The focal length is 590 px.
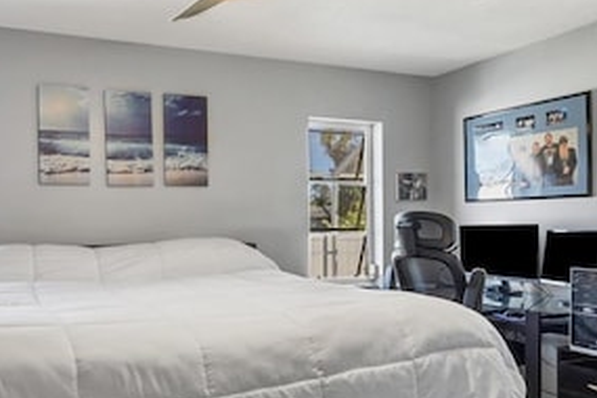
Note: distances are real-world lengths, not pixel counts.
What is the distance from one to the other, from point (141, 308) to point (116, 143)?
1.99 m

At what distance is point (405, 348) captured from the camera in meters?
1.99

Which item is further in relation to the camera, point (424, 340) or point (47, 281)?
point (47, 281)

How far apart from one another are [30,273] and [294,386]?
1.97m

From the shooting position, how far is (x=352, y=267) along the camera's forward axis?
4960 millimetres

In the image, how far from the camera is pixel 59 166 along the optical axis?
3563 mm

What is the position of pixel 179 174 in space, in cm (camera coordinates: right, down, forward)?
(-85, -17, 402)

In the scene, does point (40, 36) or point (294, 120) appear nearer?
point (40, 36)

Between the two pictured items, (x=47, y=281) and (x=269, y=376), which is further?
(x=47, y=281)

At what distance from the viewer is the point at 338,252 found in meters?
4.87

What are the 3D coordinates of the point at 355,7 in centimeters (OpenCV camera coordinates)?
(29, -109, 347)

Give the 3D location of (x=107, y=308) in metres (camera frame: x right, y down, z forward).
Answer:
(-0.70, 0.40, 2.07)

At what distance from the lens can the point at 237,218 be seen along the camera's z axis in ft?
14.0

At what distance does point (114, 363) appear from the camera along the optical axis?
1515 mm

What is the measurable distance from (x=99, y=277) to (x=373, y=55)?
259 centimetres

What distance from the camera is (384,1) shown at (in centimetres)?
341

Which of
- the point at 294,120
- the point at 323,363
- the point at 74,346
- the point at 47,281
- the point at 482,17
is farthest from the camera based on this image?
the point at 294,120

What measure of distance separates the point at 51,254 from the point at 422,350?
7.12 feet

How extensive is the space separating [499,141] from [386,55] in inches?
40.6

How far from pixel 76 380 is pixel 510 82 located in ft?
13.0

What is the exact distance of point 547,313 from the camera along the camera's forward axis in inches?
145

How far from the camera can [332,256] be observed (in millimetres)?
4841

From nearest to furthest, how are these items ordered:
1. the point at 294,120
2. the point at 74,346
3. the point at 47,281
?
the point at 74,346 → the point at 47,281 → the point at 294,120
